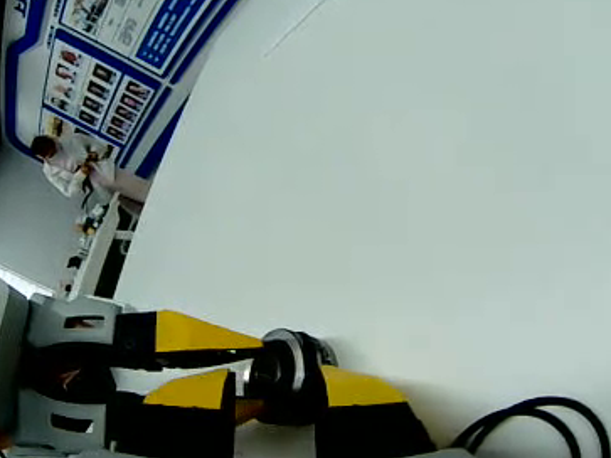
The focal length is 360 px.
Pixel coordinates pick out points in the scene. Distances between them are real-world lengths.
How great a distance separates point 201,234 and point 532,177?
297 mm

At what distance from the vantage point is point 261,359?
5.63 inches

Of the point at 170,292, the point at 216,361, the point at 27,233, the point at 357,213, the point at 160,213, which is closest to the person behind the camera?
the point at 216,361

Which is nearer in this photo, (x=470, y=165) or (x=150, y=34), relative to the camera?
(x=470, y=165)

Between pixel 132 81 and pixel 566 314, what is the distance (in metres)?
3.113

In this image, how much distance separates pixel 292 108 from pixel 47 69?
10.814 ft

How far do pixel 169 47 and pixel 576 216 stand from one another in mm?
2742

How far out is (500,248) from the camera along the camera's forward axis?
10.4 centimetres

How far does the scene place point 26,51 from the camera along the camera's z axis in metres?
2.109

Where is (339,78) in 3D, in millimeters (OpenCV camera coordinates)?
(26, -109, 242)

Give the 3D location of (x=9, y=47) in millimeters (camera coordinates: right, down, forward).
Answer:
(-2607, -1576, 2038)

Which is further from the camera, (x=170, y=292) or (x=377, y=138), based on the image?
(x=170, y=292)

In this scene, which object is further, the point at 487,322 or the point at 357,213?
the point at 357,213

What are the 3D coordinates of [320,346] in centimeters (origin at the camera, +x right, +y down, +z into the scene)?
(0.7, 4.8, 14.1)

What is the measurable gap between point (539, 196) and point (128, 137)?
142.49 inches

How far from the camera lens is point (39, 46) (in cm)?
208.6

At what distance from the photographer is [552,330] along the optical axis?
79 millimetres

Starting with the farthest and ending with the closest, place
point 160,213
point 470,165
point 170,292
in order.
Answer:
1. point 160,213
2. point 170,292
3. point 470,165

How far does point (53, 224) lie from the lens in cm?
340.0

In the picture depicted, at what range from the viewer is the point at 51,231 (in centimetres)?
337.3

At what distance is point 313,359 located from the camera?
0.132m

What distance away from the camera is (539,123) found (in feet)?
0.342

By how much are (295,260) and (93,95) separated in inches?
129.62
